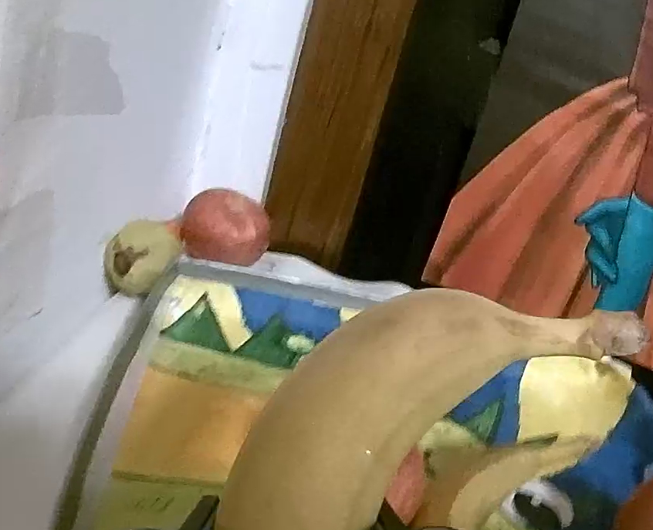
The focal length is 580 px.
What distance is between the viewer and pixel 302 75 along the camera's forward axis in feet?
1.465

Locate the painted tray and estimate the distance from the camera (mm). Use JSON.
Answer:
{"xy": [209, 391], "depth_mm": 313}

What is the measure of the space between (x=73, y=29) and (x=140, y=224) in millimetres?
157

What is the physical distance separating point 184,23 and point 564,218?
0.510 metres

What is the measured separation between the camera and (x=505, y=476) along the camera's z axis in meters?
0.256

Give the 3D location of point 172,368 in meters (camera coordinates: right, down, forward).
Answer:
(-0.090, 0.059, 0.322)

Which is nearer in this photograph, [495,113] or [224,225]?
[224,225]

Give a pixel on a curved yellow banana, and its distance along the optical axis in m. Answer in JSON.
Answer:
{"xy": [325, 422], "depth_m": 0.125}

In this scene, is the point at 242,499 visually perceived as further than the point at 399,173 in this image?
No

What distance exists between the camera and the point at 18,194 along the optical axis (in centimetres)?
24.2

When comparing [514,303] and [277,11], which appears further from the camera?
[514,303]

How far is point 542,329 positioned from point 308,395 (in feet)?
0.228

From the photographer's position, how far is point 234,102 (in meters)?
0.468

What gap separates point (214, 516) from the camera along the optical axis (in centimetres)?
12.0

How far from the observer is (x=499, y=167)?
2.190 feet

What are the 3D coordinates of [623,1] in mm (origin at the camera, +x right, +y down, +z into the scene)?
(346, -324, 557)

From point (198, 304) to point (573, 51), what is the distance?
20.32 inches

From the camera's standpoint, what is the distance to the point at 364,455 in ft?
0.394

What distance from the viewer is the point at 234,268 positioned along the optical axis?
0.382m
